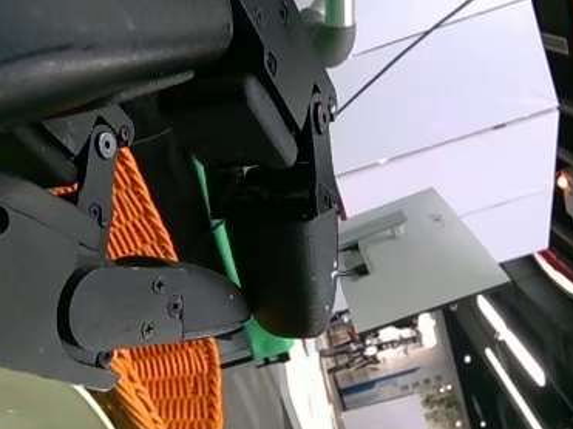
Compare the depth of pixel (493,168) and pixel (119,422); which is closer to the camera? Tell me briefly. Should be pixel (119,422).
Pixel (493,168) from pixel (402,304), distance? Answer in a sentence. I get 0.89 metres.
Between pixel (356,255) and pixel (457,368), what's the distance? Tell me briefly. Approximately 3.74 metres.
camera to pixel (356,255) distance pls
Tell me briefly. About 1.51 metres from the camera.
Depth estimate for pixel (457,368), please. Tell me briefly. 4.88 metres.
Could you check if pixel (444,241) is closer to the camera than 2.8 metres? Yes or no? Yes.
Estimate the distance between the camera and pixel (359,173). Tell me briefly. Roughly 1.99 metres from the viewpoint.
Estimate depth: pixel (402,304). Tell me briefly. 1.33 metres, roughly.
